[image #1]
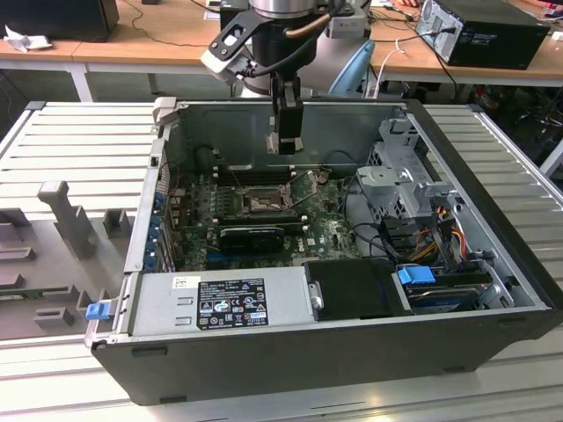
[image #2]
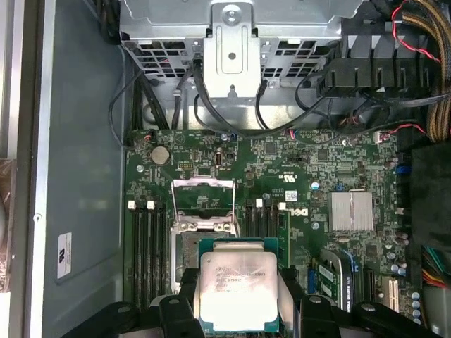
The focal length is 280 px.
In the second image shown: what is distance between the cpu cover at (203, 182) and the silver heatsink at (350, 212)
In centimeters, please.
16.2 cm
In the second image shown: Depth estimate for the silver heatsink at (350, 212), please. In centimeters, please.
29.8 cm
